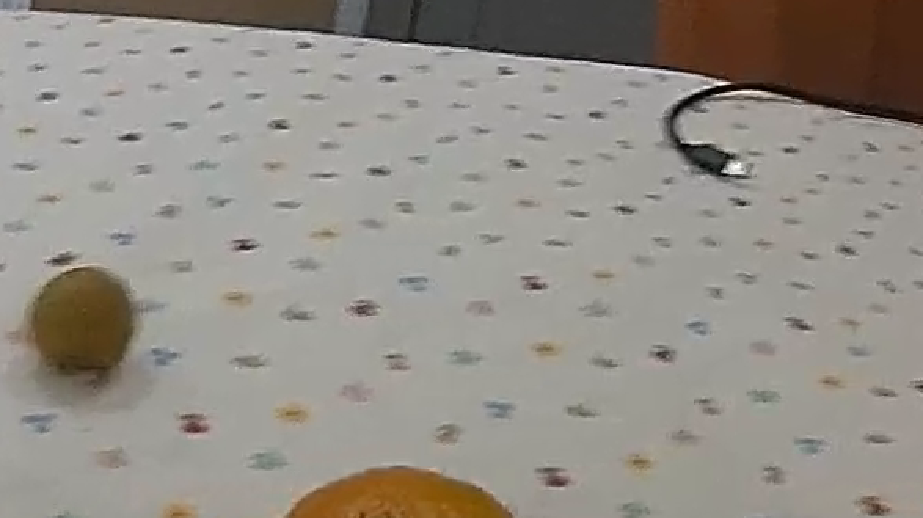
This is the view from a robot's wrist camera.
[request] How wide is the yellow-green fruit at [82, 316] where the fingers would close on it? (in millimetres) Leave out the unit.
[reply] 27
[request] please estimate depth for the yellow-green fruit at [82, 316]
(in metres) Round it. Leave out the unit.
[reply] 0.28
